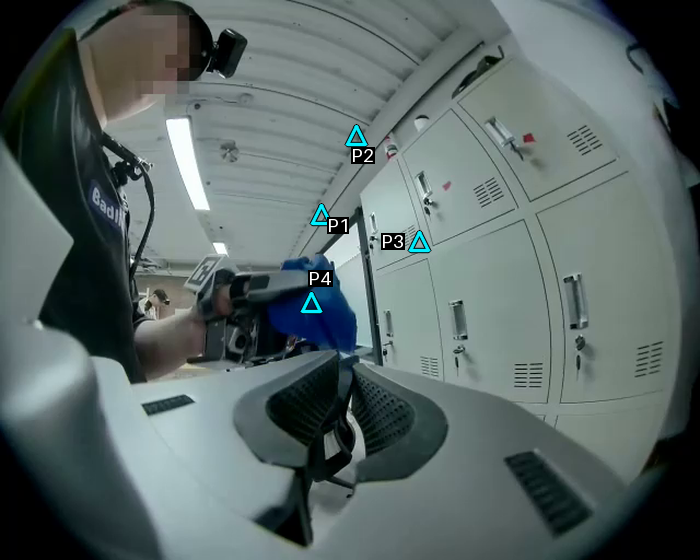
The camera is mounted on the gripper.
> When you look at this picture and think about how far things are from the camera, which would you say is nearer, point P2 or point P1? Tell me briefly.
Closer: point P2
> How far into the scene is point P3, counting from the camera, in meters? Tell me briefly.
Approximately 0.53 m.
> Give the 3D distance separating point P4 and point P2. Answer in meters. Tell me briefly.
The distance is about 1.88 m.
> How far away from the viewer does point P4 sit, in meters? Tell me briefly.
Estimated at 0.16 m.
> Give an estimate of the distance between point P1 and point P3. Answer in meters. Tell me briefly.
Best guess: 2.19 m.
